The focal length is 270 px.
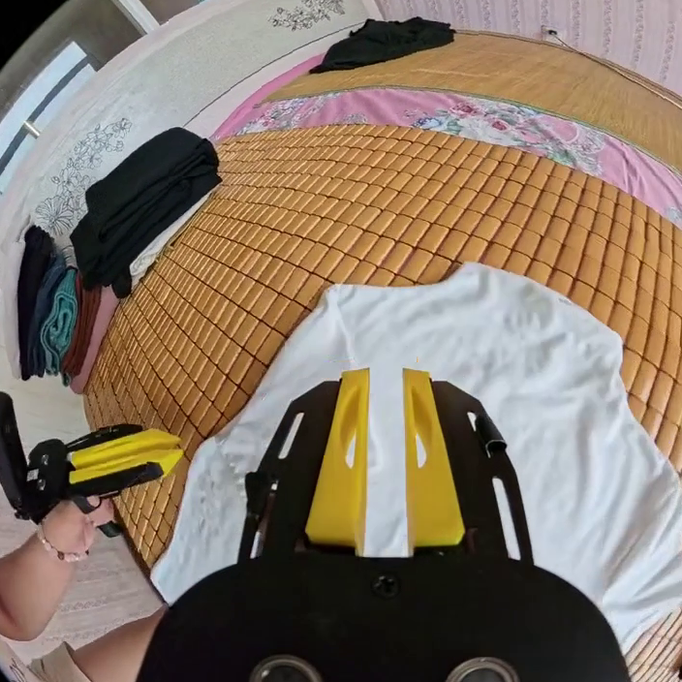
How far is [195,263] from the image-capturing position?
482 millimetres

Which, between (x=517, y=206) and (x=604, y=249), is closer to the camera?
(x=604, y=249)

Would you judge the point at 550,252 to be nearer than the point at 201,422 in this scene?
Yes

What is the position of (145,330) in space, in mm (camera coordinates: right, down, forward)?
(-391, -29, 476)

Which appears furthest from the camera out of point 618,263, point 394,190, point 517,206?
point 394,190

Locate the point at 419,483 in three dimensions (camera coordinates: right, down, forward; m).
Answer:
(0.020, 0.038, 0.064)

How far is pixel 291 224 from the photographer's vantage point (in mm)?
411

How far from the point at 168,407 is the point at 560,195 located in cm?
65.4

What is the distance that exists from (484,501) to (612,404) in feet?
0.802

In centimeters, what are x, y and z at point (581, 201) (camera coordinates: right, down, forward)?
(32.1, -21.0, 25.4)

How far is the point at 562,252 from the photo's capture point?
240mm

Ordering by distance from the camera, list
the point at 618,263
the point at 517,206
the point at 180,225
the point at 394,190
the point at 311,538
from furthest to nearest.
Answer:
the point at 180,225
the point at 394,190
the point at 517,206
the point at 618,263
the point at 311,538

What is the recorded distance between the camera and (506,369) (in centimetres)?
22.1

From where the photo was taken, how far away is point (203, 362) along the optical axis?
373 mm

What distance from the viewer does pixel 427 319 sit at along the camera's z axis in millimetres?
267

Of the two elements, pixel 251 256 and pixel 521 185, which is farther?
pixel 251 256

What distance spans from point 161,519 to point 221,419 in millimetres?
214

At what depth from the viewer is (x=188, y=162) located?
1.493 feet

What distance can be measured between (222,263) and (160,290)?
0.187 metres

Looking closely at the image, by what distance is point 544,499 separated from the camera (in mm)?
167

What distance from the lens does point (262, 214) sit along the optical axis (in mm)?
457

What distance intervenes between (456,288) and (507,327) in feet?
0.222

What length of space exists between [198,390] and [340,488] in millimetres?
358
